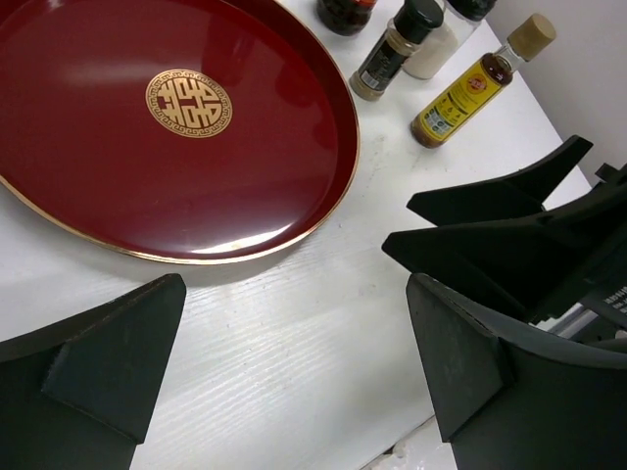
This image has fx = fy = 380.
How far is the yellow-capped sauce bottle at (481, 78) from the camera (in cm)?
35.0
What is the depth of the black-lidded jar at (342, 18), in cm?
43.4
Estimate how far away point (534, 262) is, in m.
0.186
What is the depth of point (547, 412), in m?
0.063
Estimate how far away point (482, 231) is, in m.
0.190
